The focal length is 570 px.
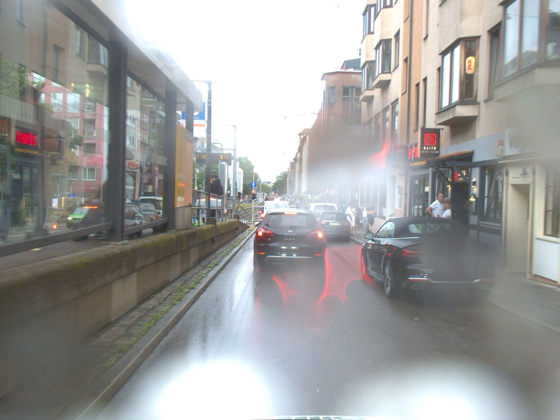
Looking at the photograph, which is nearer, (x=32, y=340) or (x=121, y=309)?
(x=32, y=340)

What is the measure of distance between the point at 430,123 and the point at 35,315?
62.0 feet

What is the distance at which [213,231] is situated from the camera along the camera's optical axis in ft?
52.2

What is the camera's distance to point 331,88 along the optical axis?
71409mm

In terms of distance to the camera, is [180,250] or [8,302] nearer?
[8,302]

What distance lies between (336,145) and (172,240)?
62316mm

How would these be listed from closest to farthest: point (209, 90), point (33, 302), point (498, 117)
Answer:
1. point (33, 302)
2. point (498, 117)
3. point (209, 90)

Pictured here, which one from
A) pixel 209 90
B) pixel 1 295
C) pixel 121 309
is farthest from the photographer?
pixel 209 90

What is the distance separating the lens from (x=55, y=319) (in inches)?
194

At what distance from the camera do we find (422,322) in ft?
26.1

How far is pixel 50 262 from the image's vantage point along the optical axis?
16.5ft

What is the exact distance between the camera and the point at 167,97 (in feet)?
34.9

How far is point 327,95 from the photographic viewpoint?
235 ft

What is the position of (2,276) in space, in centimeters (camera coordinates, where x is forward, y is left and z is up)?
(395, 192, -44)

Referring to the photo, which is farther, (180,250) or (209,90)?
(209,90)

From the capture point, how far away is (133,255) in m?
7.10

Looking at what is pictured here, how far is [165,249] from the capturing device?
9.11 metres

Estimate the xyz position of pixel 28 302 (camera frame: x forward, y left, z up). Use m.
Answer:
(4.13, 1.82, -0.64)

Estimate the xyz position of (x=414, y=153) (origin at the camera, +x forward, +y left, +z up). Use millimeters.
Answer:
(23058, -5524, 2196)

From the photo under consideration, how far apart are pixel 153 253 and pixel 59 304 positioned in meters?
3.40

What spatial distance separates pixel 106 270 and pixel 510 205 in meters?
10.7

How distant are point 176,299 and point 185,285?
1770 millimetres

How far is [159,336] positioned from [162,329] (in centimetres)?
13
